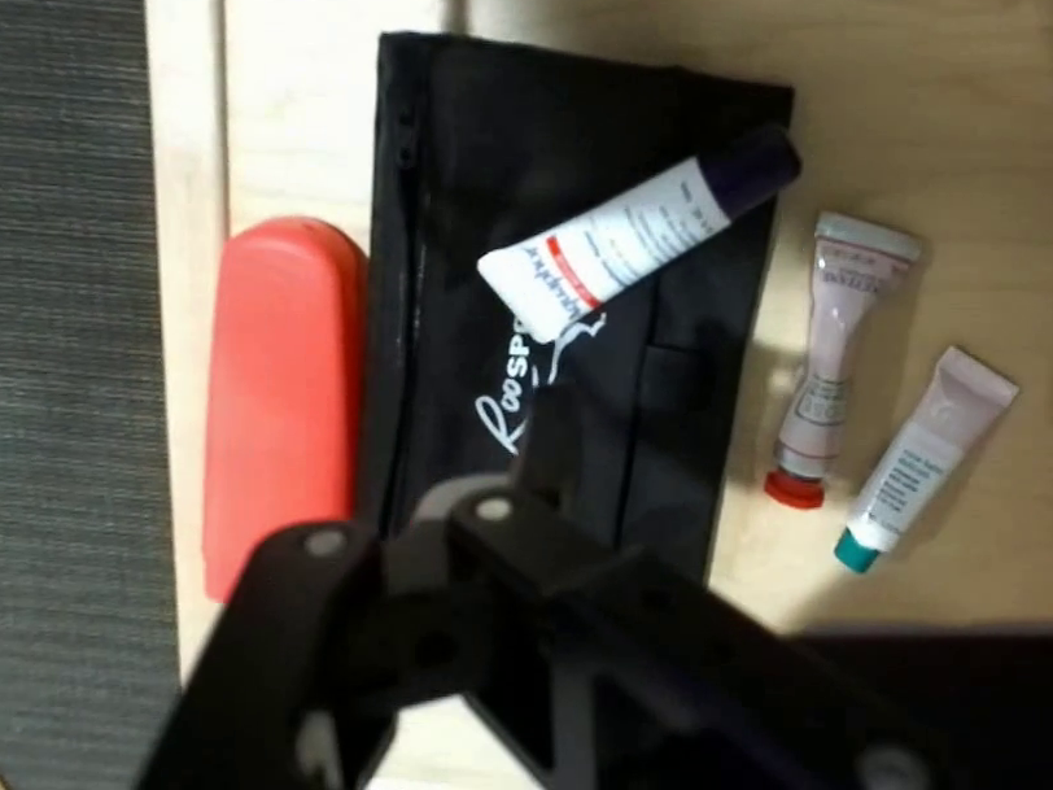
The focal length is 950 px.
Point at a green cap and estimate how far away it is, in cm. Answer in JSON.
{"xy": [856, 551], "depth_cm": 26.8}
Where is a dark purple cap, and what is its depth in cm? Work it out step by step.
Position in the image: (751, 171)
Edges: (711, 189), (792, 149)
Size in the image = sqrt((792 - 711)^2 + (189 - 149)^2) = 90 px
Real size: about 2.1 cm
Distance from the camera = focal length * real size / size in the image = 950 * 2.1 / 90 = 22.2 cm
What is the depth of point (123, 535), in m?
1.123
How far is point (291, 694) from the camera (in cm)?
8.5
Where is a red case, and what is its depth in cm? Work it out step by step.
Position in the image: (283, 401)
Edges: (206, 406), (358, 416)
Size in the image = sqrt((358 - 206)^2 + (416 - 406)^2) = 152 px
Real size: about 4.1 cm
Distance from the camera = focal length * real size / size in the image = 950 * 4.1 / 152 = 25.6 cm
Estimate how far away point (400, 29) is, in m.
0.242
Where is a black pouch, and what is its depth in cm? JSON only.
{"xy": [555, 134], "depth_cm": 23.3}
